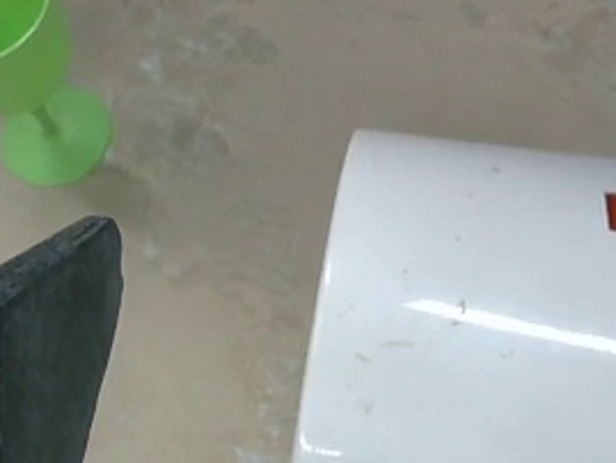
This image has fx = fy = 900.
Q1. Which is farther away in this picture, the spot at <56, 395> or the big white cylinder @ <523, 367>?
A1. The big white cylinder @ <523, 367>.

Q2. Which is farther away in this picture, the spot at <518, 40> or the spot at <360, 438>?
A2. The spot at <518, 40>.

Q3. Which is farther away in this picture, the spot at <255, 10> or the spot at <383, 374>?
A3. The spot at <255, 10>.

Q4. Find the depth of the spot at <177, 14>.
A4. 26.0 in.

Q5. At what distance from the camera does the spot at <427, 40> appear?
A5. 25.5 in.

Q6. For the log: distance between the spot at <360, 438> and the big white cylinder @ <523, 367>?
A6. 2.4 in.

